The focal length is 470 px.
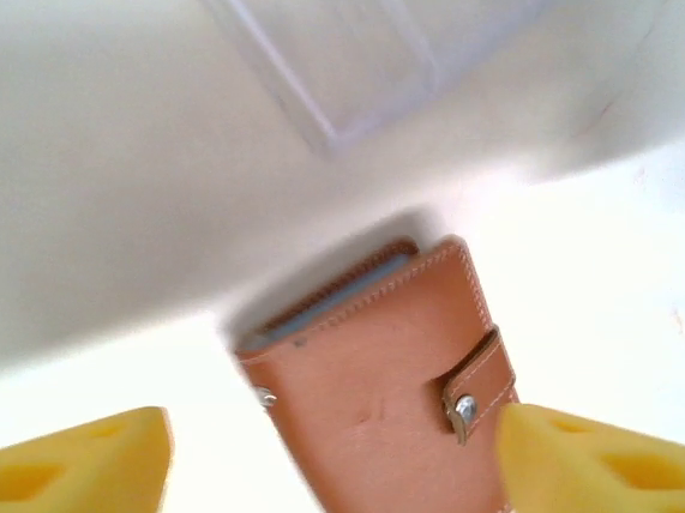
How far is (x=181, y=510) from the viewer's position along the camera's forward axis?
0.478 feet

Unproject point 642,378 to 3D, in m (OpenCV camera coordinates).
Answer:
(0.140, 0.057, 0.223)

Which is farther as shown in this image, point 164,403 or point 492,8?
point 492,8

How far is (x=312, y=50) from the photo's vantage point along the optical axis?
14.8cm

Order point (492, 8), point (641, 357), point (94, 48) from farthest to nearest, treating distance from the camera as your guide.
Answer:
point (641, 357) > point (492, 8) > point (94, 48)

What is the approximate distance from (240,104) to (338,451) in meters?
0.110

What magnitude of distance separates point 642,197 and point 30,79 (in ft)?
0.769

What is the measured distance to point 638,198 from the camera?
0.211 meters

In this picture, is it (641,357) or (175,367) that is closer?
(175,367)

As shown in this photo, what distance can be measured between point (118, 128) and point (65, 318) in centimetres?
5.5

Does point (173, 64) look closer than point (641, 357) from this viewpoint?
Yes

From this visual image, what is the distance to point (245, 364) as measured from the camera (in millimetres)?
135

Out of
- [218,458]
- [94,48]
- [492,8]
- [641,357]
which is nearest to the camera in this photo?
[94,48]

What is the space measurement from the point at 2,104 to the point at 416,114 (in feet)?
0.405

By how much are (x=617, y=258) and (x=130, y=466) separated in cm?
20.7

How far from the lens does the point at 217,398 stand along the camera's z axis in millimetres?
147

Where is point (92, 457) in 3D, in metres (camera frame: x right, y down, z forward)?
(-0.037, 0.030, 0.069)

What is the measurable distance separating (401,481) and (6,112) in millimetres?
158

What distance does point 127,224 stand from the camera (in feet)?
0.434

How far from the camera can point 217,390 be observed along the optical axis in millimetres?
147

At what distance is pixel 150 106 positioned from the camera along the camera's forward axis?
0.432 feet

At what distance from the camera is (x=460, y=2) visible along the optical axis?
0.167m

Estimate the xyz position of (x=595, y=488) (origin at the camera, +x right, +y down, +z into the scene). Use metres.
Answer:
(0.034, 0.031, 0.063)
